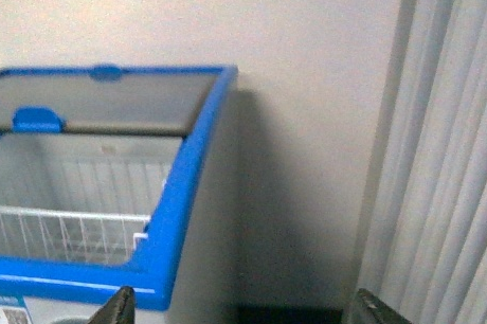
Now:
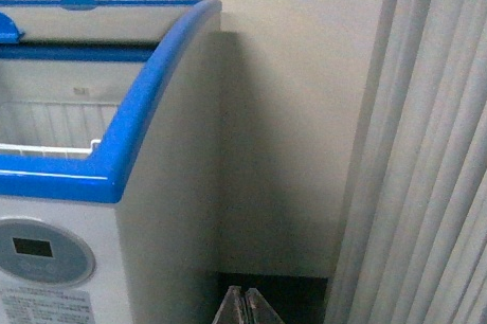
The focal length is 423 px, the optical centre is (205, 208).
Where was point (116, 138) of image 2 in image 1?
[161, 243]
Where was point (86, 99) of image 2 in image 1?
[113, 154]
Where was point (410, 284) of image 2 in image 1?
out of view
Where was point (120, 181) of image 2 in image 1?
[167, 291]
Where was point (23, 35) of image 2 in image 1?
[65, 124]
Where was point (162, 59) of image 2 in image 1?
[193, 156]
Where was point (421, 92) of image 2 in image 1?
[426, 167]
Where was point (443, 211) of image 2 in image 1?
[447, 281]
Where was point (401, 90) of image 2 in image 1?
[408, 159]
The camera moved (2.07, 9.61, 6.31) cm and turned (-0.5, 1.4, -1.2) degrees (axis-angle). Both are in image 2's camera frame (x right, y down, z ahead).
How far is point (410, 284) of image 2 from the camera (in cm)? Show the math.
In image 1: out of view, so can't triangulate
Depth ~ 59.7 cm
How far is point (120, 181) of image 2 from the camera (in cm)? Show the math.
In image 1: (167, 291)
Lens distortion: small
Without the rotation = (167, 291) rotated by (0.5, -1.4, 1.2) degrees = (155, 286)
Shift in y = 286 - 181 = 105 px
Pixels from centre = 286 - 208 = 78 px
Depth = (focal length * move down - pixels from centre * move ahead) / shift = (423 * 9.61 - 78 * 6.31) / 105 = (4065.03 - 492.18) / 105 = 3572.85 / 105 = 34.0 cm
